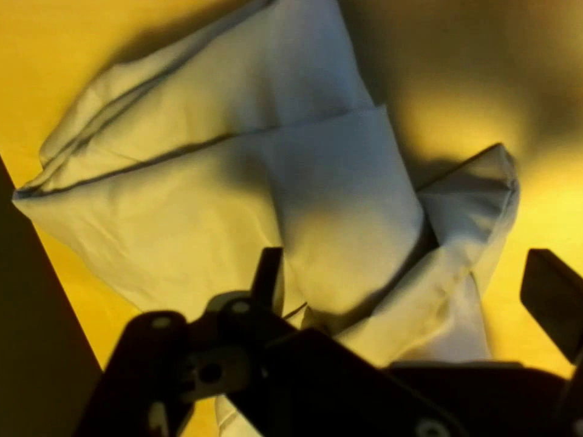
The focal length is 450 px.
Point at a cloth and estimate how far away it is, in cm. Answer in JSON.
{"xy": [220, 155], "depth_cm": 16.1}
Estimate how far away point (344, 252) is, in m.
0.17
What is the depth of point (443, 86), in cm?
19.1
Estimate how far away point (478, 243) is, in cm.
17.2
